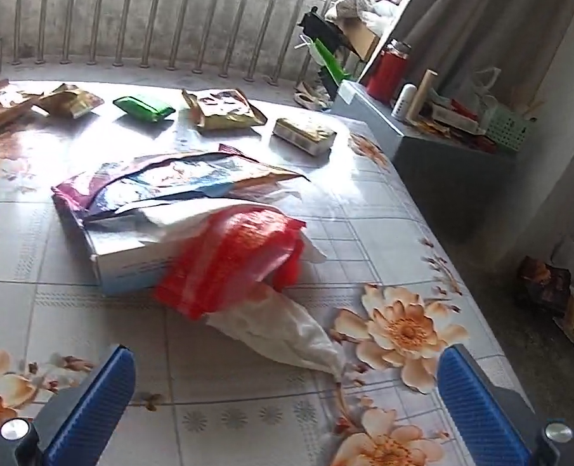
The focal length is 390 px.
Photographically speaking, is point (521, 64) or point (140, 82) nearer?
point (521, 64)

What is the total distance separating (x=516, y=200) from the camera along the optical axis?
4.170 ft

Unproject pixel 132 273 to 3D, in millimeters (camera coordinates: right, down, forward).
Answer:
(-101, 26, 242)

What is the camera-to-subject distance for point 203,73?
2.036 metres

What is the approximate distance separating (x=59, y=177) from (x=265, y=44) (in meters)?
1.956

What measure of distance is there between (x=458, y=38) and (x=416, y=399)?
126.2cm

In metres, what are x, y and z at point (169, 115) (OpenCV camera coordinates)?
(-0.161, -0.164, 0.507)

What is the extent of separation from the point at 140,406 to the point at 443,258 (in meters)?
0.360

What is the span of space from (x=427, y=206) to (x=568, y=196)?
633mm

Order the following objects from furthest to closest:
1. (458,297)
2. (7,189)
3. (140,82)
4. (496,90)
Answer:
(140,82) → (496,90) → (458,297) → (7,189)

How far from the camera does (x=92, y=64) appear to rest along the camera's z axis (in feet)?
5.873

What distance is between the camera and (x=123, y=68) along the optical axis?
1.839m

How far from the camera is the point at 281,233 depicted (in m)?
0.259

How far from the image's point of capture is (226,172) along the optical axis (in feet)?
1.089

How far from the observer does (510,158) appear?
1.159m

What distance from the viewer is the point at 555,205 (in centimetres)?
120.3

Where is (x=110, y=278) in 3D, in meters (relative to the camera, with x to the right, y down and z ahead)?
(-0.114, 0.029, 0.234)

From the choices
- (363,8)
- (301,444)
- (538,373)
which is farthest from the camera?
(363,8)

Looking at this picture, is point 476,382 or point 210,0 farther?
point 210,0

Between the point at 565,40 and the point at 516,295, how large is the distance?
0.975 meters

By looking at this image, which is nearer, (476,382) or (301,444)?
(476,382)

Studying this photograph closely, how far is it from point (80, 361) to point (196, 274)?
101mm

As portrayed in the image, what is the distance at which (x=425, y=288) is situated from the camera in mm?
378
